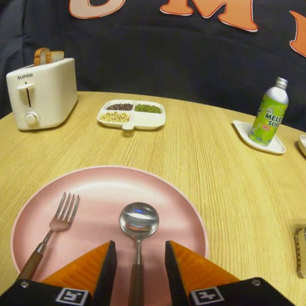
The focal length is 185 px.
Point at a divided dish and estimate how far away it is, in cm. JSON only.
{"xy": [132, 114], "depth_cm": 41.1}
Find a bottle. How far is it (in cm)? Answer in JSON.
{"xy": [270, 112], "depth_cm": 31.1}
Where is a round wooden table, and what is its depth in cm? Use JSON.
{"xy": [227, 185], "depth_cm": 27.0}
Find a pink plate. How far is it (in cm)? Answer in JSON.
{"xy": [108, 196], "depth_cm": 23.0}
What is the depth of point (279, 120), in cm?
31.3
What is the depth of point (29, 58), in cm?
59.0
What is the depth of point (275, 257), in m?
0.16
